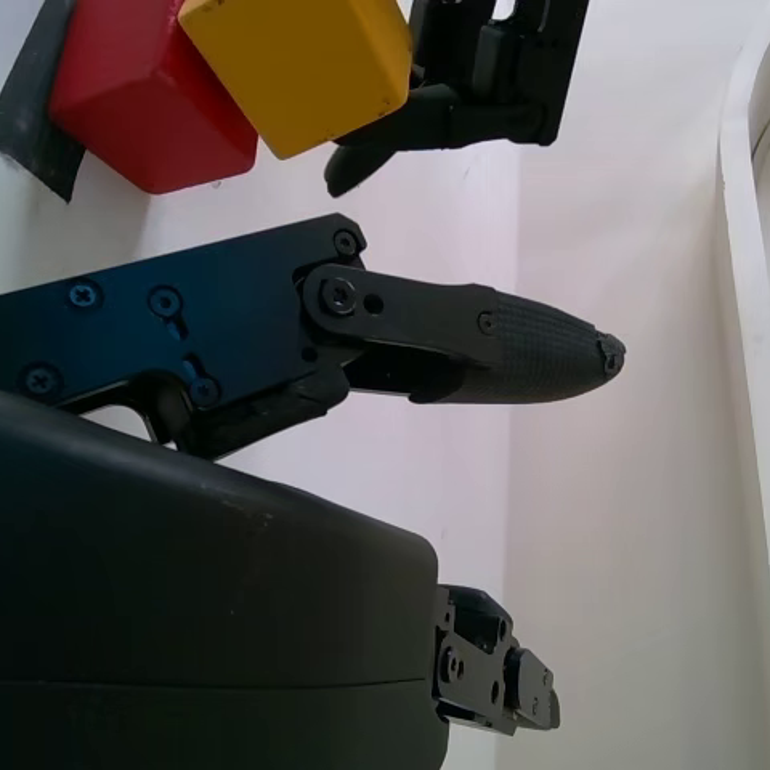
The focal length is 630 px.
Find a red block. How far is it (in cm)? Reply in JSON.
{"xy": [135, 95], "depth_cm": 17.8}
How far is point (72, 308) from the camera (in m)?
0.076
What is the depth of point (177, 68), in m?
0.173
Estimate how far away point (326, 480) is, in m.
0.340
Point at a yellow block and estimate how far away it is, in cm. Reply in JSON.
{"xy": [313, 71], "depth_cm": 17.3}
